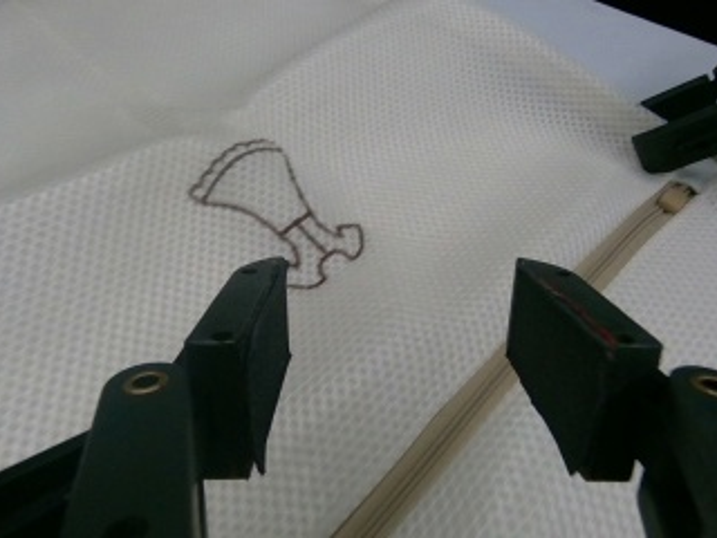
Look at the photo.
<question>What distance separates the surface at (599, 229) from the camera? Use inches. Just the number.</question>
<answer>9.1</answer>
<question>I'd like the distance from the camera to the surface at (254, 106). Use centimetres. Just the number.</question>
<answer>25.0</answer>
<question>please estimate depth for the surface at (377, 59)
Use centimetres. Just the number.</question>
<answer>28.2</answer>
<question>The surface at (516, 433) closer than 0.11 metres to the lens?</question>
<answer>No.</answer>
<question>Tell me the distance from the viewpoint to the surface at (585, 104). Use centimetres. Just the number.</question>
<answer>27.6</answer>
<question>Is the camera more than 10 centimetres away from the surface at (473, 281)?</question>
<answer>Yes.</answer>
